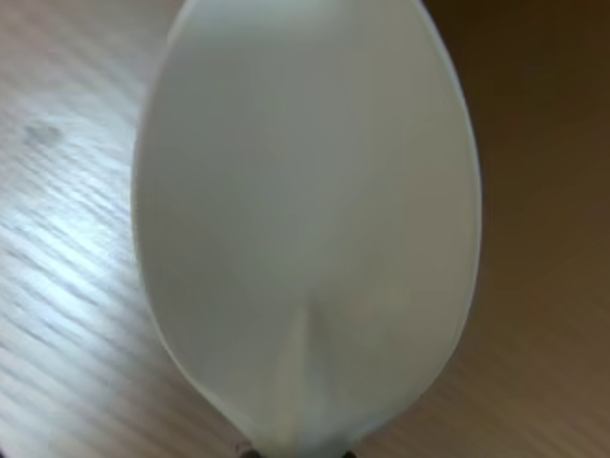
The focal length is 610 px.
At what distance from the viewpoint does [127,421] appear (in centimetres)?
17.0

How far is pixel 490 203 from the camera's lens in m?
0.148

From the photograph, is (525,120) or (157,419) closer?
(525,120)

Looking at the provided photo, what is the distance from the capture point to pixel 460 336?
0.524 feet

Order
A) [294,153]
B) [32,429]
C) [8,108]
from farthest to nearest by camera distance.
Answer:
[32,429]
[8,108]
[294,153]

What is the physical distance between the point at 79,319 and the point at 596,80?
0.136 metres

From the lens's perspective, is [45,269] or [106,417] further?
[106,417]

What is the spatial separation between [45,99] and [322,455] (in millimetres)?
95

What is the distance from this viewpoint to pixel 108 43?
4.98 inches

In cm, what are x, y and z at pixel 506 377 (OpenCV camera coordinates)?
(5.8, 4.3, 17.2)

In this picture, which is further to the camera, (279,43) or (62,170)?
(62,170)

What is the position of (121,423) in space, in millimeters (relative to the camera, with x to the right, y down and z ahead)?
(-53, 56, 170)

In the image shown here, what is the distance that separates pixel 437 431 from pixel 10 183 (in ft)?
0.446

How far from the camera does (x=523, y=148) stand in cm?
14.3

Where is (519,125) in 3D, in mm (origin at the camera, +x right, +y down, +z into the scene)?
(49, -23, 140)

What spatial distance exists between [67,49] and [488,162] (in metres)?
0.096

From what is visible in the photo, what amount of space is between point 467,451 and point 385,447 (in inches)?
1.02

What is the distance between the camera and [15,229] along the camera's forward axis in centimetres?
14.2

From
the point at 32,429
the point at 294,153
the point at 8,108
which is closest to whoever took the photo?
the point at 294,153

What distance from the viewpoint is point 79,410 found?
167 millimetres

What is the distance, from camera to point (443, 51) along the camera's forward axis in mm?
129

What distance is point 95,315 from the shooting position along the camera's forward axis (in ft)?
0.503

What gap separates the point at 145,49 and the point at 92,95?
0.016 m
